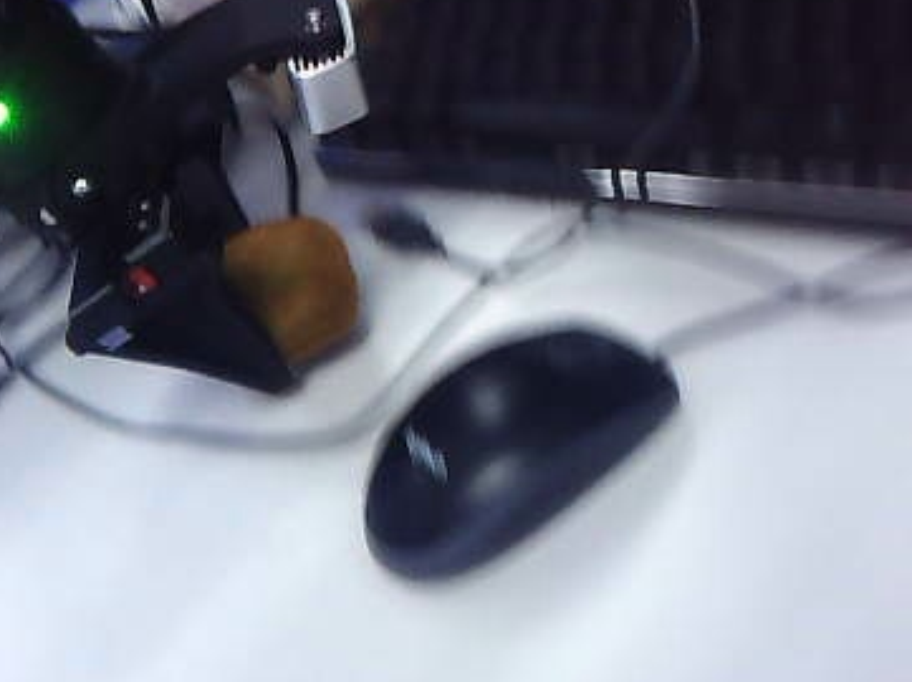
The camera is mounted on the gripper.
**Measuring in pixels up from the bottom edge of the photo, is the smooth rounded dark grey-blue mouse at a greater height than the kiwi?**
no

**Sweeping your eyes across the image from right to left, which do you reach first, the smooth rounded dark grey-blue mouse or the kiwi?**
the smooth rounded dark grey-blue mouse

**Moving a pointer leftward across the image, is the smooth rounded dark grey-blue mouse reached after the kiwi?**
no

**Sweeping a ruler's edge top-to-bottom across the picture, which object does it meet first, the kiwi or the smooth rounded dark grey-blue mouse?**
the kiwi

